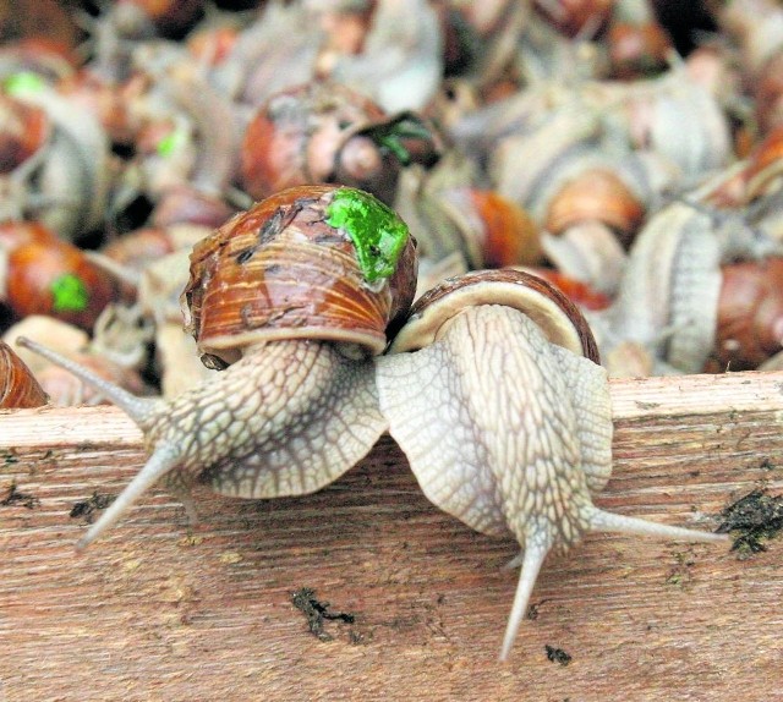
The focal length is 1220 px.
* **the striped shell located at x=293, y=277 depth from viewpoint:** 19.8 centimetres
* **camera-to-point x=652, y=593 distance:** 21.5 centimetres
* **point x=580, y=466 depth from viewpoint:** 19.4 centimetres
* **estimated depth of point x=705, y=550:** 21.4 centimetres
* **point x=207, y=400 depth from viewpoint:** 19.1 centimetres
